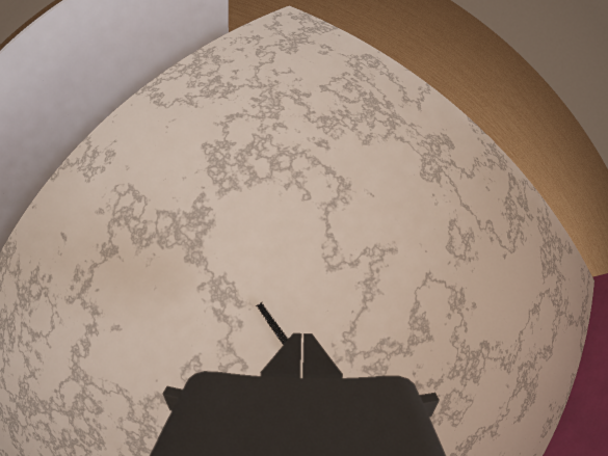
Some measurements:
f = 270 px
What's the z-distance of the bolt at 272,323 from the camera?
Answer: 21.6 cm
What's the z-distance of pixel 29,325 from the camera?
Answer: 16.7 cm
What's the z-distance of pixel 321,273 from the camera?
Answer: 24.5 cm
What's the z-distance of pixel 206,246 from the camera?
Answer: 23.4 cm
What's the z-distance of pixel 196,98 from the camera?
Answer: 28.2 cm
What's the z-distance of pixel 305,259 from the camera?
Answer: 24.6 cm
